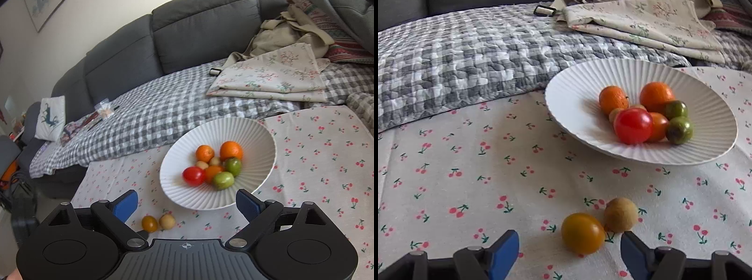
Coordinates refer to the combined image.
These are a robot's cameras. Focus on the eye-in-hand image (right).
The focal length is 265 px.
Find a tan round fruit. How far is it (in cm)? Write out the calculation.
Pixel: (620, 214)
Endpoints: (603, 217), (638, 213)
Apparent span = √((638 − 603)² + (217 − 213)²) = 35 px
Real span ≈ 2.7 cm
Distance from the camera = focal length × real span / apparent span = 265 × 2.7 / 35 = 20.4 cm
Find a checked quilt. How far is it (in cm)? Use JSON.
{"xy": [438, 55], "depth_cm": 32.3}
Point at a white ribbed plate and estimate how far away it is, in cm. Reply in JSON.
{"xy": [708, 145], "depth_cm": 23.6}
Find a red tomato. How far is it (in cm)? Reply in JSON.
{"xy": [633, 124], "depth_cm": 23.2}
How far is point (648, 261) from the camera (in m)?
0.093
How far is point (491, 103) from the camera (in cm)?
32.6
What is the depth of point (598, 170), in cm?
24.9
